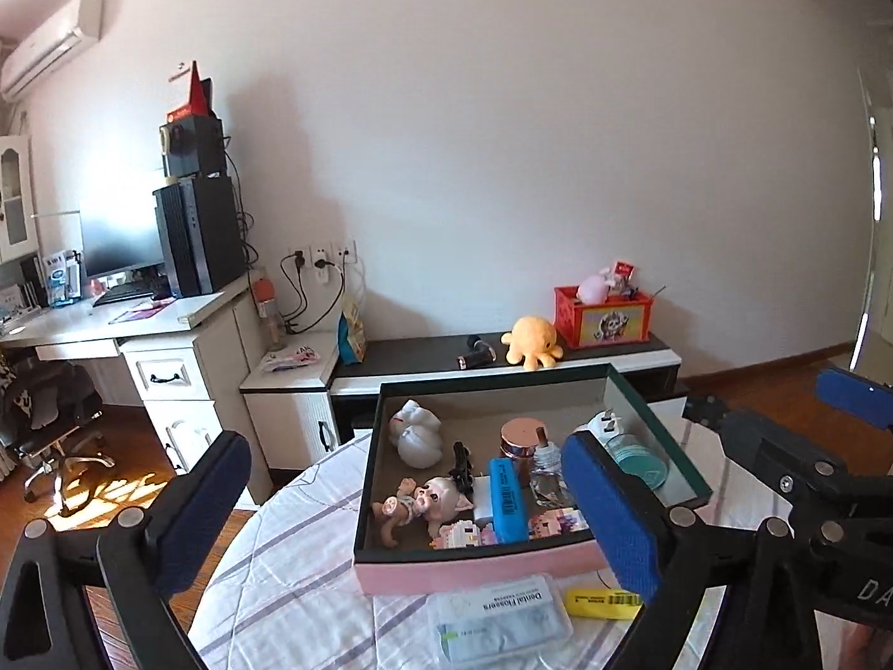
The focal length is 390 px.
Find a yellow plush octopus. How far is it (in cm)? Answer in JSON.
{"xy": [533, 341], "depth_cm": 113.6}
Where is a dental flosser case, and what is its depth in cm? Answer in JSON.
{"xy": [498, 622], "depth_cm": 18.2}
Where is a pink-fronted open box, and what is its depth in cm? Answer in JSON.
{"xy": [463, 565], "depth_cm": 21.9}
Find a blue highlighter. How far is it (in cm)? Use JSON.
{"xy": [507, 499], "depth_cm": 27.3}
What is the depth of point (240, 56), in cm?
112.4
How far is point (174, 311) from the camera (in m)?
0.975
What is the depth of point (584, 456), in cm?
9.0
